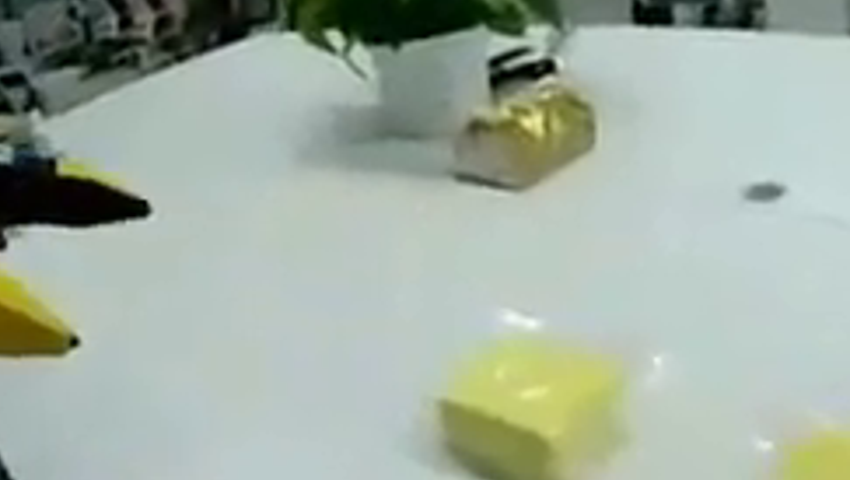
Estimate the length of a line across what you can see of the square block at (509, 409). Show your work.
True size ≈ 10.1 cm
Edges: (444, 391), (615, 440)
Apparent size = √((615 - 444)² + (440 - 391)²) = 178 px
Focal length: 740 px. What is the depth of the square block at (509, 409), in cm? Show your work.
Depth = focal length · true size / apparent size = 740 · 10.1 / 178 = 42.0 cm
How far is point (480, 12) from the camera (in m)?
0.863
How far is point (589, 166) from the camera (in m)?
0.776
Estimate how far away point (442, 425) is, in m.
0.413
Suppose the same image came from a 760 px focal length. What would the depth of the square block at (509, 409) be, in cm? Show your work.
Depth = focal length · true size / apparent size = 760 · 10.1 / 178 = 43.1 cm
